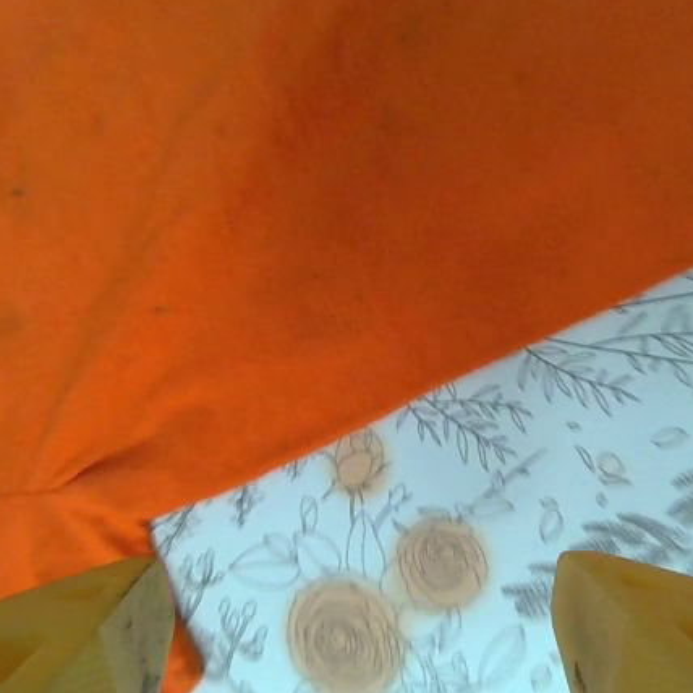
distance from camera to the orange cloth at x=175, y=214 (mm) ... 220
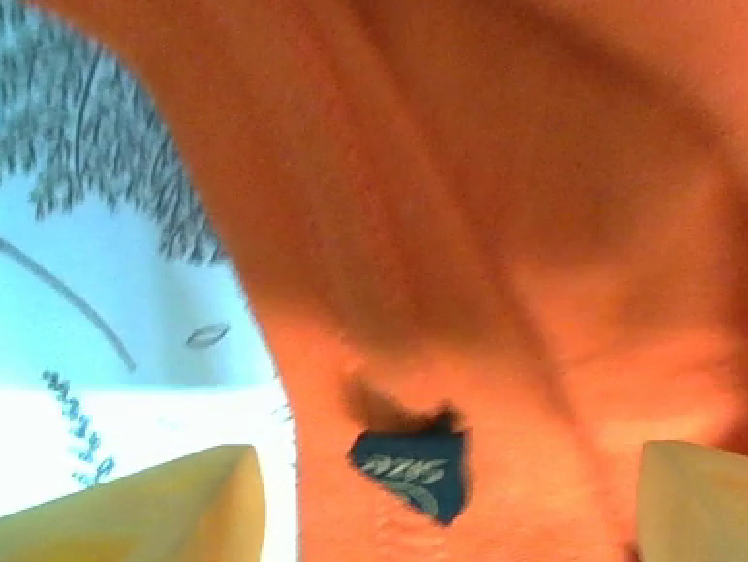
distance from camera to the orange cloth at x=599, y=76 (mm) ... 95
